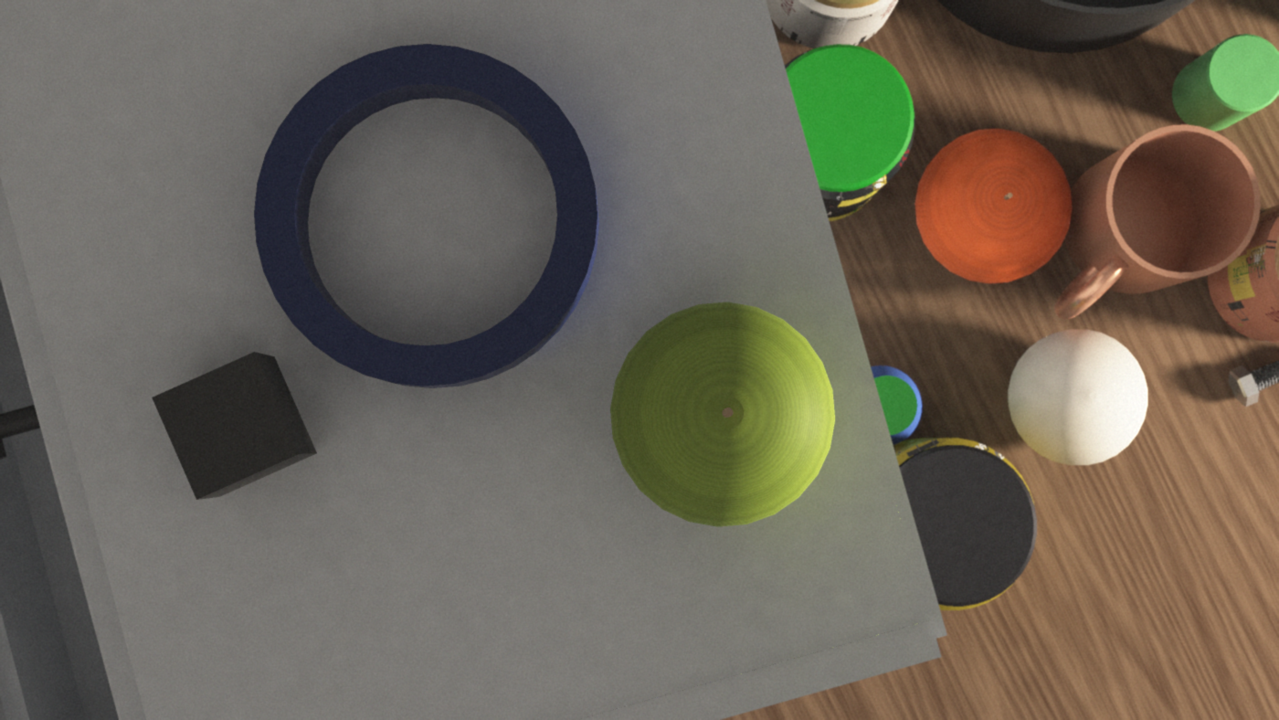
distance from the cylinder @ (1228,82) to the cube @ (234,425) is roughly 648 mm
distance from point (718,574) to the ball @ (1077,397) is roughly 474 mm
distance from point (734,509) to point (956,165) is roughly 523 mm
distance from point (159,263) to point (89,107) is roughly 52 mm
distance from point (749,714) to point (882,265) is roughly 256 mm
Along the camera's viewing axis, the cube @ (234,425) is 567 mm out.
